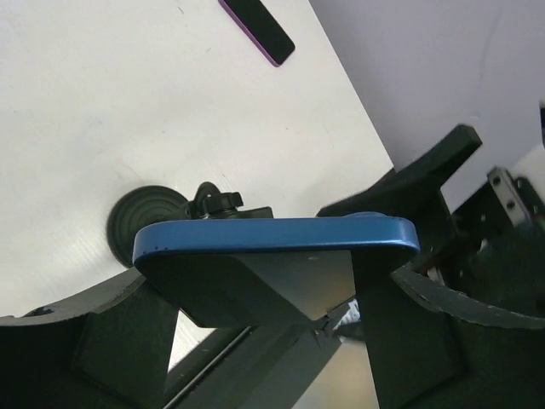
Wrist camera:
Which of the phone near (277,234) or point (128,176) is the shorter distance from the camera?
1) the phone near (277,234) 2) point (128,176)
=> 1)
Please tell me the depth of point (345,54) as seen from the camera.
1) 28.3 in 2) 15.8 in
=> 1)
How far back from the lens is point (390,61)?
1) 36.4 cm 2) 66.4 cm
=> 2)
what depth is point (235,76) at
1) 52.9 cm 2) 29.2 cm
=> 1)
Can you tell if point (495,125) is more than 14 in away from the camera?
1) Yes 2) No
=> 1)
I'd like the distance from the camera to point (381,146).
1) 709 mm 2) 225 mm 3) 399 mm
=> 1)
